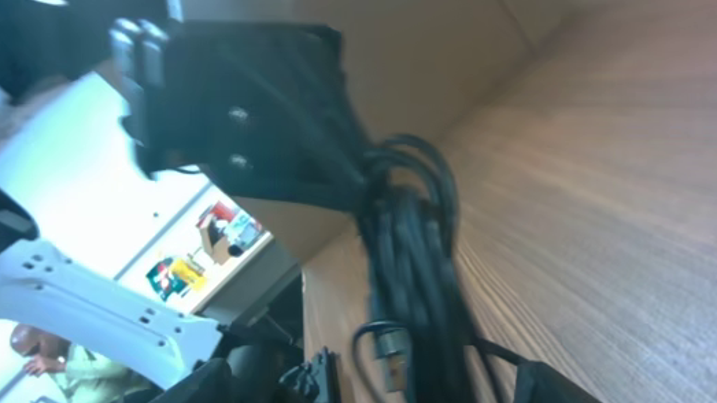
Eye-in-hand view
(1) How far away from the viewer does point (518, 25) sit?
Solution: Approx. 895 mm.
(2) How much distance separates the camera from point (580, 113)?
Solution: Approx. 589 mm.
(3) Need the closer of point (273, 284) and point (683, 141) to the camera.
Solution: Point (683, 141).
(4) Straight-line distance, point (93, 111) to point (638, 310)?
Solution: Approx. 2551 mm.
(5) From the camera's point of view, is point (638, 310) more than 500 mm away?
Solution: Nope.
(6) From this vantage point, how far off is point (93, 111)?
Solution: Approx. 2293 mm.
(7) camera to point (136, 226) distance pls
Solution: Approx. 2435 mm.
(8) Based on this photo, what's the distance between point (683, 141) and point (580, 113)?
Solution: Approx. 189 mm.
